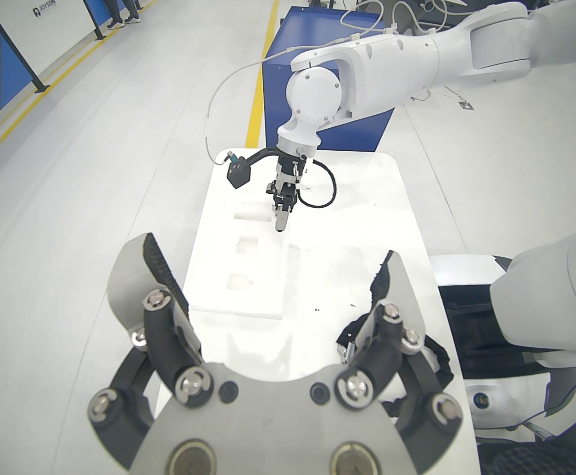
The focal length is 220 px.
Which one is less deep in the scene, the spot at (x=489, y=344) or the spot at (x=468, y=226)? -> The spot at (x=489, y=344).
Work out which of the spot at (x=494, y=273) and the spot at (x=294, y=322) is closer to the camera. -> The spot at (x=294, y=322).
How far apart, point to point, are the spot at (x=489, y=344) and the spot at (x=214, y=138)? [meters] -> 1.95 m.
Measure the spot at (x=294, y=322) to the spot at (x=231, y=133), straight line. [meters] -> 1.67 m.
